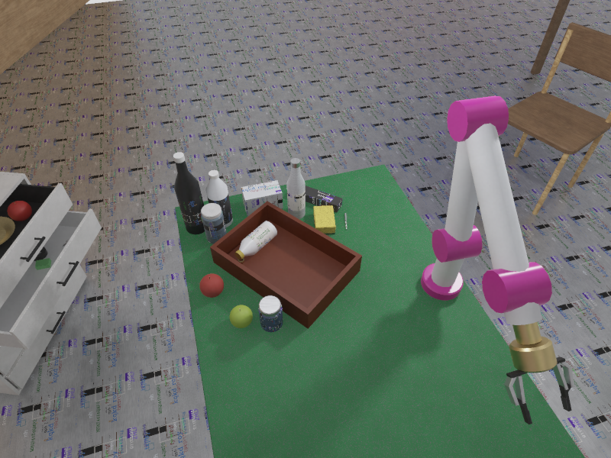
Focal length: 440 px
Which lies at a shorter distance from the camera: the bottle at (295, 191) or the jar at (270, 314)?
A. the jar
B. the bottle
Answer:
A
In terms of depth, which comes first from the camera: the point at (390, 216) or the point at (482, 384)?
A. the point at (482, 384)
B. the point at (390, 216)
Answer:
A
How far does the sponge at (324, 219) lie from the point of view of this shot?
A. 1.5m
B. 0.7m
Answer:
A
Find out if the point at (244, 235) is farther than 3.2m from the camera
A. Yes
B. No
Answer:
B
